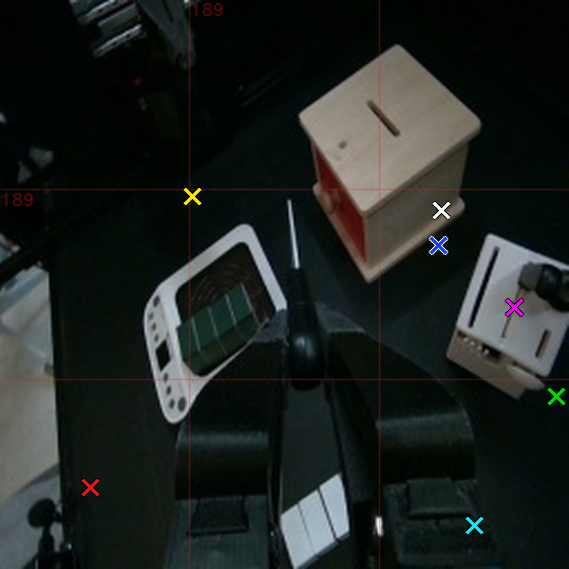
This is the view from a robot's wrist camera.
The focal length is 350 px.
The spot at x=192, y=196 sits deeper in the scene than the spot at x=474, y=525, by 21.7 inches.
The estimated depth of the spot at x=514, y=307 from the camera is 10.9 inches.
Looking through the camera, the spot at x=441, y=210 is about 17.2 inches away.
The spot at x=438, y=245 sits 17.4 inches from the camera.
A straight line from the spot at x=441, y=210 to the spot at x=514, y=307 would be 7.2 inches long.
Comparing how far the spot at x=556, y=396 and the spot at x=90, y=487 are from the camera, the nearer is the spot at x=556, y=396.
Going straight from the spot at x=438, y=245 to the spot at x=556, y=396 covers 6.9 inches.
